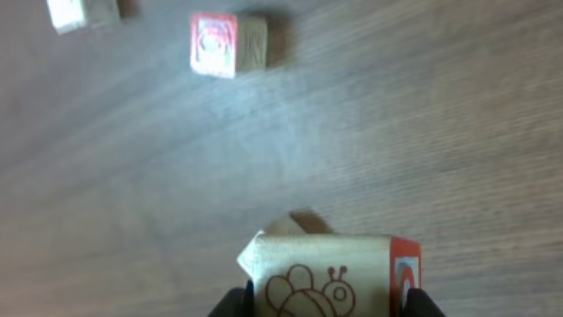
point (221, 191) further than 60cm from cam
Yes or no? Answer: No
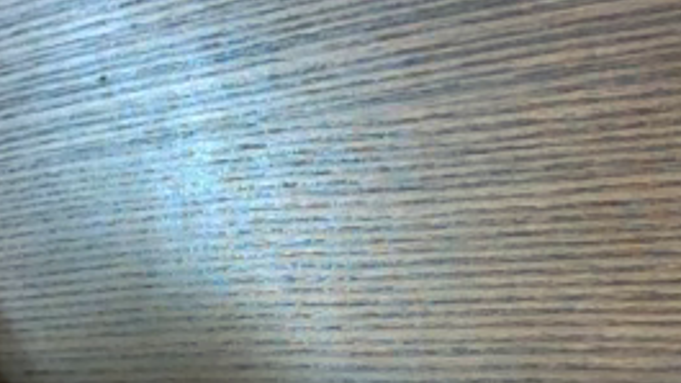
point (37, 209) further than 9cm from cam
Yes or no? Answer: Yes
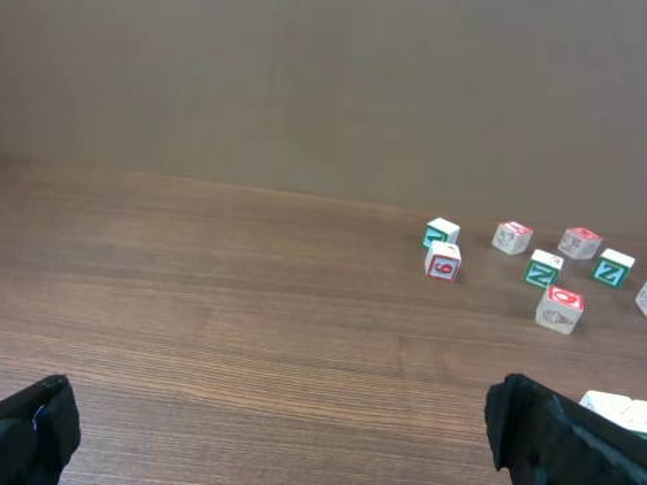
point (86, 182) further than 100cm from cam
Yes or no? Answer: No
